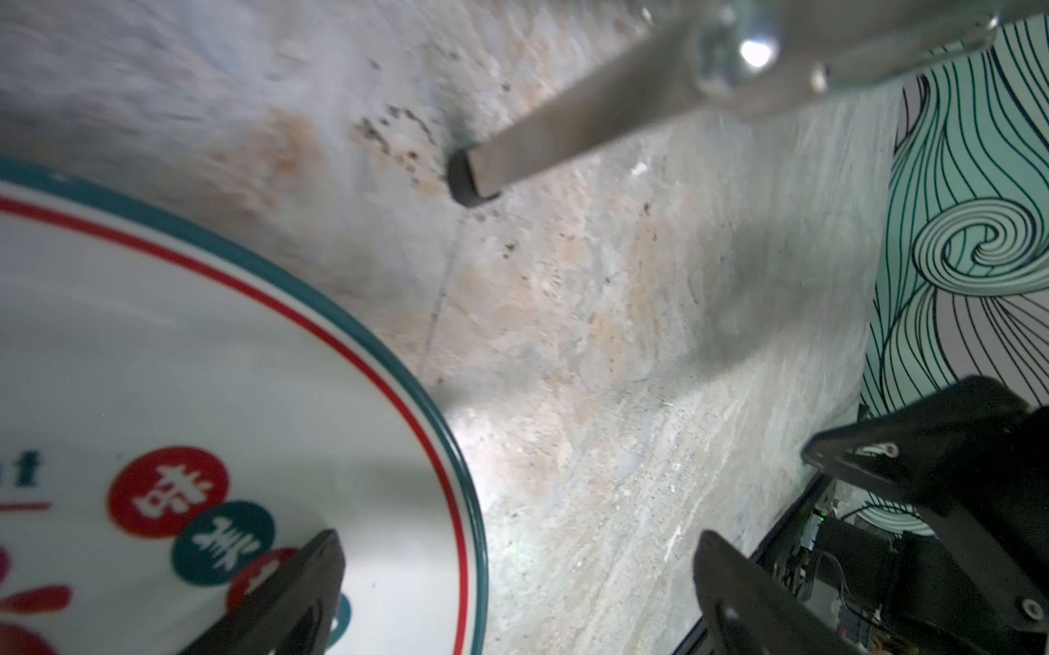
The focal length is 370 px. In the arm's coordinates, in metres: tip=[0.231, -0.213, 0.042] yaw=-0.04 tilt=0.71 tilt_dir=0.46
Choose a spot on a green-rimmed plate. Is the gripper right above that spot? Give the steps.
Green-rimmed plate: at (227, 397)
Going straight down, the gripper lands at: (482, 518)
Error right in the picture ≈ -0.055 m
Error up in the picture ≈ 0.041 m
Picture right, in the arm's axes = (cos(yaw), sin(yaw)) = (cos(-0.04), sin(-0.04)) = (0.999, -0.040)
Picture up, in the arm's axes = (-sin(yaw), cos(yaw)) = (0.040, 0.999)
Move = error right × picture right + error up × picture up = -0.055 × (0.999, -0.040) + 0.041 × (0.040, 0.999) = (-0.053, 0.043) m
New position = tip + move = (0.231, -0.213) + (-0.053, 0.043) = (0.178, -0.170) m
Length of the move = √((-0.053)² + 0.043²) = 0.068 m
Lined up (within 0.02 m)? 0.068 ≥ 0.02, so no
